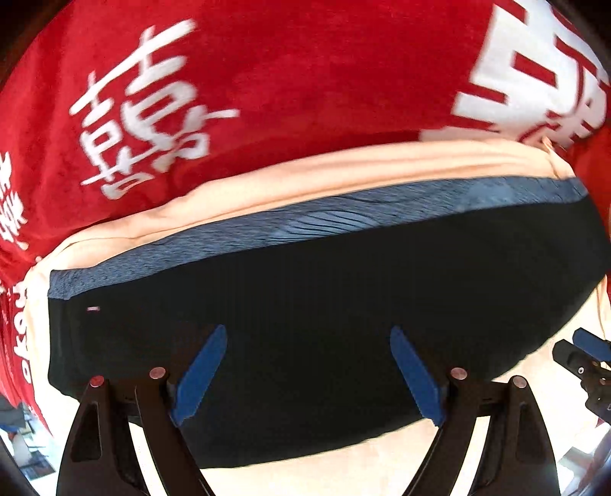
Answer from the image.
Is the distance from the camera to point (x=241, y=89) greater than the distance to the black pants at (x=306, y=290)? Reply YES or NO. NO
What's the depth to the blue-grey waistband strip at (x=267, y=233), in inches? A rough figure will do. 7in
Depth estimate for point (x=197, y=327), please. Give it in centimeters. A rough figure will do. 17cm
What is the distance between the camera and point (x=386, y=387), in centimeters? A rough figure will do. 14cm
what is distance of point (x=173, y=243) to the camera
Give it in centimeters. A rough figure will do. 18cm
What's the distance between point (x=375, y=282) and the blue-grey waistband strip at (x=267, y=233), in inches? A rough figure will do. 3in
